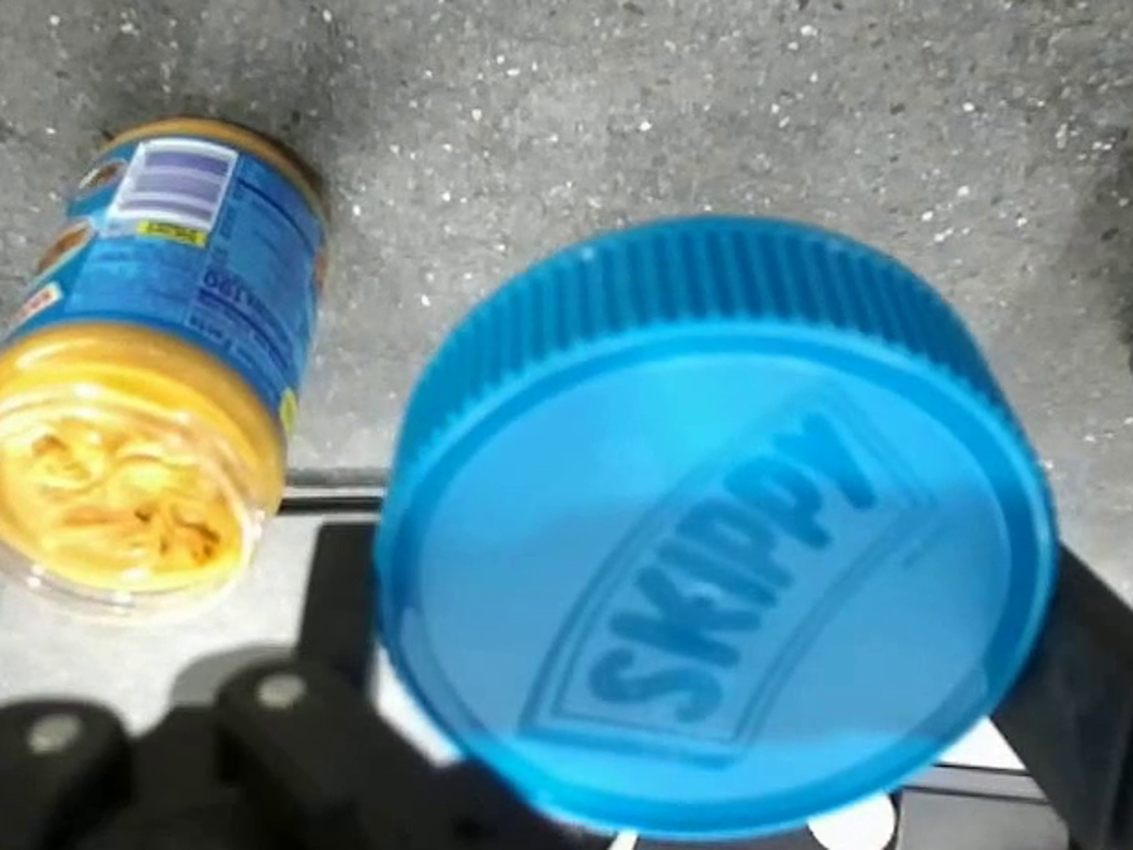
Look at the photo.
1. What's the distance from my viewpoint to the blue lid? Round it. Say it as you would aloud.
Fourteen centimetres.
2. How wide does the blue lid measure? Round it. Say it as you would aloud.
Seven centimetres.
